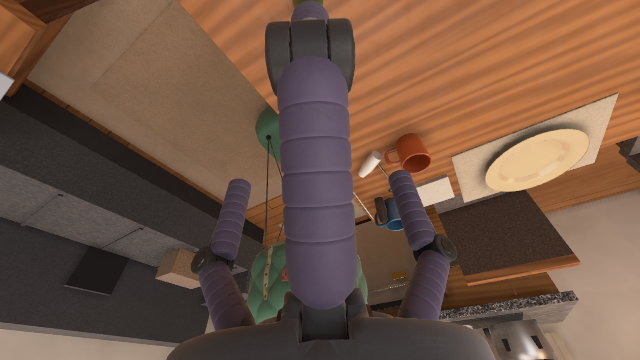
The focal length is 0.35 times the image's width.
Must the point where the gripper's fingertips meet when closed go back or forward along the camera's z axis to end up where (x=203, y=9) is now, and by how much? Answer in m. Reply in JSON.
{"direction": "forward", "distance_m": 0.299}

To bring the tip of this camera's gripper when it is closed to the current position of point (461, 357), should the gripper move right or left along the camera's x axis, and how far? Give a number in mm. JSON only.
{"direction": "right", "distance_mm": 25}

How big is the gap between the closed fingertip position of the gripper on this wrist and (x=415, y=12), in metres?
0.461

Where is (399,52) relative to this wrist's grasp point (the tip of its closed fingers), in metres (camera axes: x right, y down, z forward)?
(0.165, -0.243, 0.364)

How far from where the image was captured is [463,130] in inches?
25.66

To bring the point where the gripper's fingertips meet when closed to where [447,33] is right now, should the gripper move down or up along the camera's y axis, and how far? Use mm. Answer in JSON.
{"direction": "up", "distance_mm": 267}

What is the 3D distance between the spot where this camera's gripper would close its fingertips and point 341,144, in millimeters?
90

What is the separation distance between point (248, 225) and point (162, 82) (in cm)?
133.3

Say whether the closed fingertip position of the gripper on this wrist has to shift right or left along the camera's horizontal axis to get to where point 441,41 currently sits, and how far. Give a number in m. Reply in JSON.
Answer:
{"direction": "right", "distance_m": 0.245}

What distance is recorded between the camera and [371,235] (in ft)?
7.065

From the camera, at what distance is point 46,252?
4.683 feet

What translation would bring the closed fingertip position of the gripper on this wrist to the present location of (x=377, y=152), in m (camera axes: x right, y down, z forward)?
(0.168, -0.060, 0.566)

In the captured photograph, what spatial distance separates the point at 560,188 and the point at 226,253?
114.20 inches

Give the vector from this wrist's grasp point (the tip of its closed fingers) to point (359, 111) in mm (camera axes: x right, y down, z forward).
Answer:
(99, -150, 466)

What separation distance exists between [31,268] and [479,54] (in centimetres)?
226.6

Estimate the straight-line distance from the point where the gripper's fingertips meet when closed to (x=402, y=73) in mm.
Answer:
487

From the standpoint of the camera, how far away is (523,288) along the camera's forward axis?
1540 millimetres

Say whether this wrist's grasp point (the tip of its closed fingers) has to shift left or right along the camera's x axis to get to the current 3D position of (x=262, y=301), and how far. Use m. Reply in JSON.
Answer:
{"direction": "left", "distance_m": 0.176}

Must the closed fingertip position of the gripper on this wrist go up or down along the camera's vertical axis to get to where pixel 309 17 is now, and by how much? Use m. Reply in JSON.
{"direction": "up", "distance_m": 0.025}

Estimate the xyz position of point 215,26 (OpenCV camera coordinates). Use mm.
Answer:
(-196, -287, 451)
